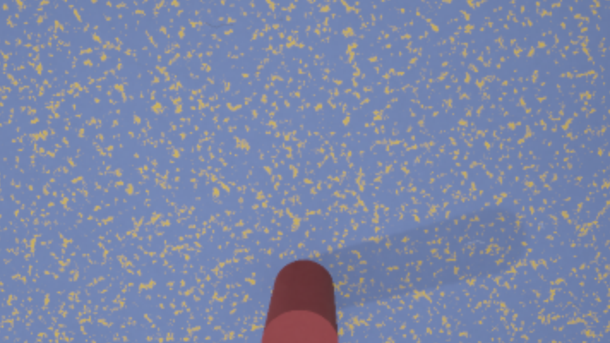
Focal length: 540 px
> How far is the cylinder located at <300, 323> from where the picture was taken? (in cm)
About 24.3 cm.
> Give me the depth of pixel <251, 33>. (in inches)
About 11.9 in.
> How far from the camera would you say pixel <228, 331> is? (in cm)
About 32.6 cm.
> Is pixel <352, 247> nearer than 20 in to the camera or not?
Yep.
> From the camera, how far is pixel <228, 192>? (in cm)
About 31.4 cm.
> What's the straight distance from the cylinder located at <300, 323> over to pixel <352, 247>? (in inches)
About 3.3 in.
